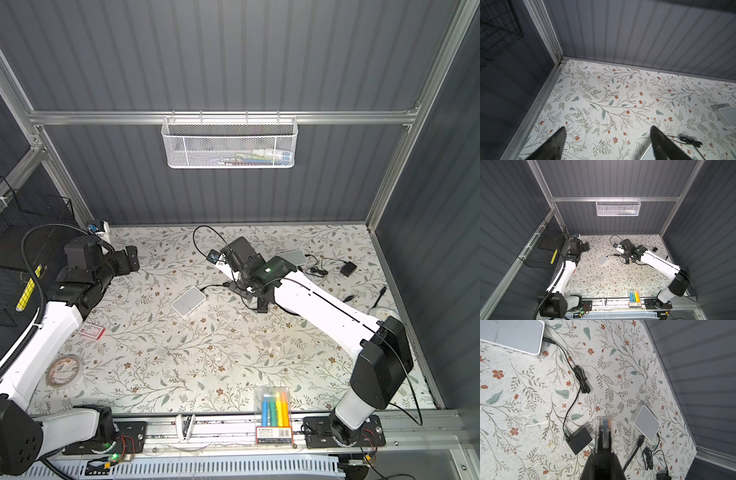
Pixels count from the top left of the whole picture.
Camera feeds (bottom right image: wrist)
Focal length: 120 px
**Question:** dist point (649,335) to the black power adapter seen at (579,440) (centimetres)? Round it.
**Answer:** About 42 centimetres.

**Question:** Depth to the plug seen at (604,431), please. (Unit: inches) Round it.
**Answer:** About 3 inches.

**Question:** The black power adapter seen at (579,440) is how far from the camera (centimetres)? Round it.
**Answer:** About 27 centimetres.

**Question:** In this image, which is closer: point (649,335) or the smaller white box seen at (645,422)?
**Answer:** The smaller white box seen at (645,422).

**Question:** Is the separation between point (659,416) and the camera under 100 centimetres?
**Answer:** Yes.

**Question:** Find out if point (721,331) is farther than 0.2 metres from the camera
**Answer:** Yes.

